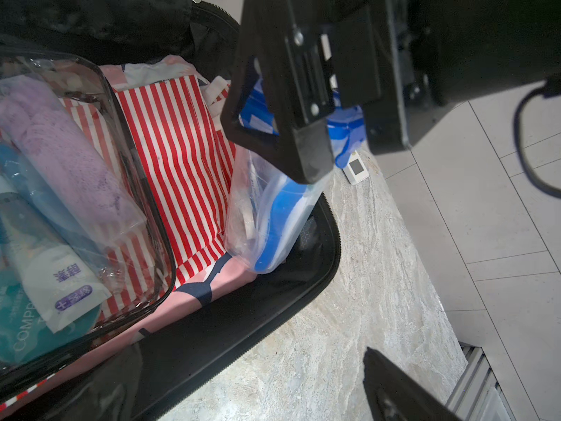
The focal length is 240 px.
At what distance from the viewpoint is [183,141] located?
0.216 meters

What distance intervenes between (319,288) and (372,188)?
1.238 feet

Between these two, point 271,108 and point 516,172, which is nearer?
point 271,108

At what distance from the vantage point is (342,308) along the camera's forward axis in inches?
14.94

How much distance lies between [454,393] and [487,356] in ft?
0.488

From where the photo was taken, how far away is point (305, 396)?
29.4cm

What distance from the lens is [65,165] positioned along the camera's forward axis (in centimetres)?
13.8

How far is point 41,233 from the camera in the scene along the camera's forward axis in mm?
127

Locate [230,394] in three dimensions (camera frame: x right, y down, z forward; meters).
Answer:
(-0.055, 0.188, 0.243)

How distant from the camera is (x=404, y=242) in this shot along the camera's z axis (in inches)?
21.52

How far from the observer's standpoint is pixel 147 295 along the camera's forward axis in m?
0.144

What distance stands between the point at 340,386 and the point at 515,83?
0.362m

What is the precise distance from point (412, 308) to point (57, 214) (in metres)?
0.560

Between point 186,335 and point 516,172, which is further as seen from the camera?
point 516,172

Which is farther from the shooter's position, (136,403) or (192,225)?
(192,225)

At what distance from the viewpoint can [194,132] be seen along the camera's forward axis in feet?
0.726

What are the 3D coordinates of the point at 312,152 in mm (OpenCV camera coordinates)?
(13, -22, 103)

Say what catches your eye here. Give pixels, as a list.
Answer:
- clear toiletry pouch [34,200]
